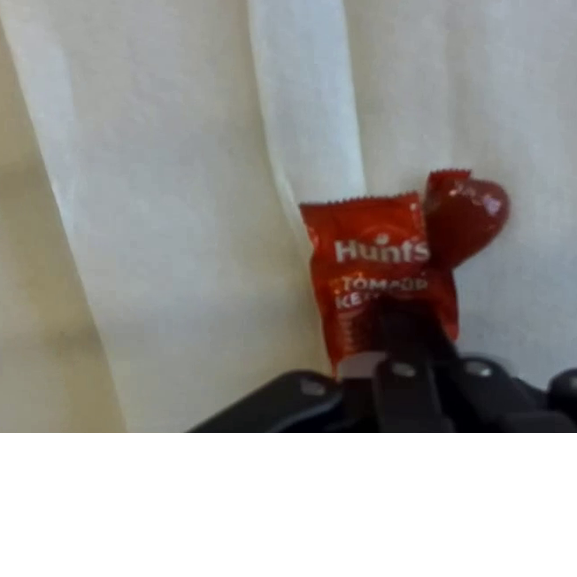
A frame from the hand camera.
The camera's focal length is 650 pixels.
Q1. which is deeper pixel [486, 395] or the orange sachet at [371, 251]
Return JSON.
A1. {"value": "orange sachet at [371, 251]"}

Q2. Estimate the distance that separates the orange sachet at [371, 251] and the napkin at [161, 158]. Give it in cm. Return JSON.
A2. {"value_cm": 5.5}

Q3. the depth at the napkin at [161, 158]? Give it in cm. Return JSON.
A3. {"value_cm": 15.7}

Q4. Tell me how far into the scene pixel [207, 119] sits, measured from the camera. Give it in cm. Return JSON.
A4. {"value_cm": 15.4}

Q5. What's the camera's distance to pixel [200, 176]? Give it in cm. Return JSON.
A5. {"value_cm": 15.9}

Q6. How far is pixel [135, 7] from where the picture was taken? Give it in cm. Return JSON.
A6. {"value_cm": 14.5}

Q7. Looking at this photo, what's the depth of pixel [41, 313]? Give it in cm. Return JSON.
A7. {"value_cm": 17.2}

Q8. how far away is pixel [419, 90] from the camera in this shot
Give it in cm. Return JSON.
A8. {"value_cm": 15.2}

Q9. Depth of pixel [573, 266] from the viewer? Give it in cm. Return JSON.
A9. {"value_cm": 16.8}

